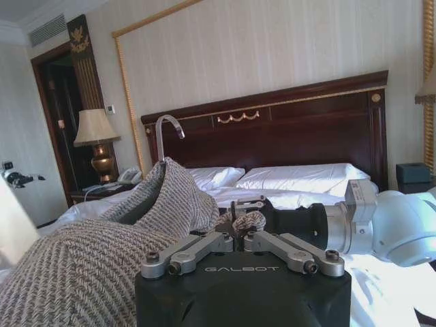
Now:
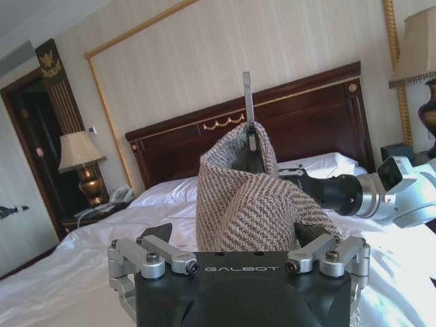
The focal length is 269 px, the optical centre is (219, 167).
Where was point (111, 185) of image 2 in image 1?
[122, 165]
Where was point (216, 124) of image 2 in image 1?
[231, 118]
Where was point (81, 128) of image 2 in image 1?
[101, 105]
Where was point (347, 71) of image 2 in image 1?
[371, 79]
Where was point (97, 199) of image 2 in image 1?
[106, 176]
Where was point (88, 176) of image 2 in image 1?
[101, 153]
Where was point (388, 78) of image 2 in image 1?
[415, 92]
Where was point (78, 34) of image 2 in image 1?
[108, 12]
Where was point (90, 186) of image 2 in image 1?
[102, 163]
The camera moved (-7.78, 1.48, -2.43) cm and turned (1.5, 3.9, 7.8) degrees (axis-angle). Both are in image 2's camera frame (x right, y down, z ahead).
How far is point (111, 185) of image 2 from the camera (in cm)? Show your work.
In image 1: (122, 165)
Lens distortion: small
Corrected for the turn = (122, 165) rotated by (-1.5, -3.9, -7.8) degrees = (102, 187)
Shift in x = 102 − 111 = -9 px, too small to triangulate
Depth by eye ≈ 282.8 cm
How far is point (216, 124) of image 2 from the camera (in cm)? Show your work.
In image 1: (231, 118)
Lens distortion: small
Corrected for the turn = (231, 118) rotated by (-1.5, -3.9, -7.8) degrees = (206, 125)
Shift in x = 206 − 216 = -10 px
Pixels from centre = 206 − 219 = -13 px
Depth = (focal length × move right − pixels from centre × move ahead) ÷ shift = (269 × (-7.78) − (-13) × (-2.43)) ÷ (-10) = (-2092.82 − 31.59) ÷ (-10) = -2124.41 ÷ (-10) = 212.4 cm
